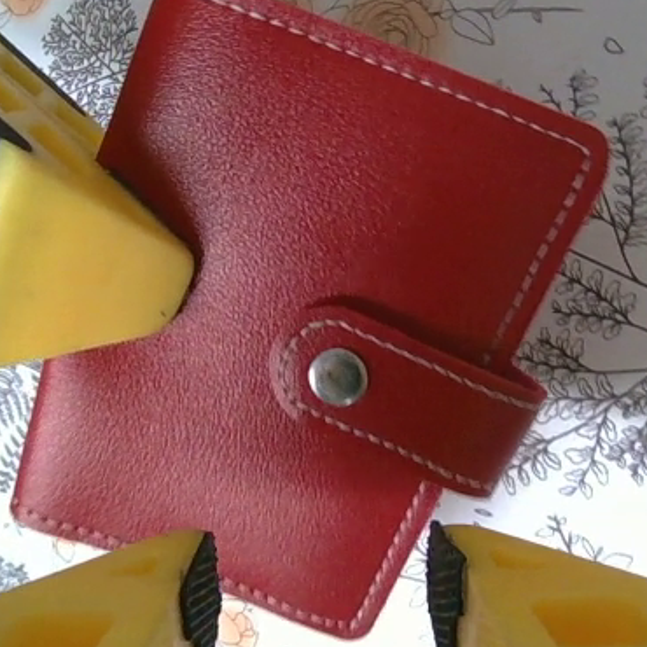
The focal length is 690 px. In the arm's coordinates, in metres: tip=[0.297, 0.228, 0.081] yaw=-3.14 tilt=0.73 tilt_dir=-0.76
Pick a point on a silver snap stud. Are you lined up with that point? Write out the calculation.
Silver snap stud: pixel (338, 373)
Where the gripper would land, going straight down: (411, 510)
Error right in the picture ≈ -0.005 m
Error up in the picture ≈ 0.024 m
Picture right, in the arm's axes = (cos(yaw), sin(yaw)) = (cos(-3.14), sin(-3.14)) = (-1.000, -0.002)
Picture up, in the arm's axes = (-sin(yaw), cos(yaw)) = (0.002, -1.000)
Move = error right × picture right + error up × picture up = -0.005 × (-1.000, -0.002) + 0.024 × (0.002, -1.000) = (0.005, -0.024) m
Target = tip + move = (0.297, 0.228) + (0.005, -0.024) = (0.302, 0.204) m
Distance to move = √(0.005² + (-0.024)²) = 0.025 m
Lined up (within 0.02 m)? 0.025 ≥ 0.02, so no
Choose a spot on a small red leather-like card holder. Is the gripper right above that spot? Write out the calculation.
Small red leather-like card holder: pixel (376, 207)
Where the gripper would land, going straight down: (411, 510)
Error right in the picture ≈ 0.002 m
Error up in the picture ≈ 0.050 m
Picture right, in the arm's axes = (cos(yaw), sin(yaw)) = (cos(-3.14), sin(-3.14)) = (-1.000, -0.002)
Picture up, in the arm's axes = (-sin(yaw), cos(yaw)) = (0.002, -1.000)
Move = error right × picture right + error up × picture up = 0.002 × (-1.000, -0.002) + 0.050 × (0.002, -1.000) = (-0.002, -0.050) m
Target = tip + move = (0.297, 0.228) + (-0.002, -0.050) = (0.295, 0.178) m
Distance to move = √((-0.002)² + (-0.050)²) = 0.050 m
Lined up (within 0.02 m)? 0.050 ≥ 0.02, so no
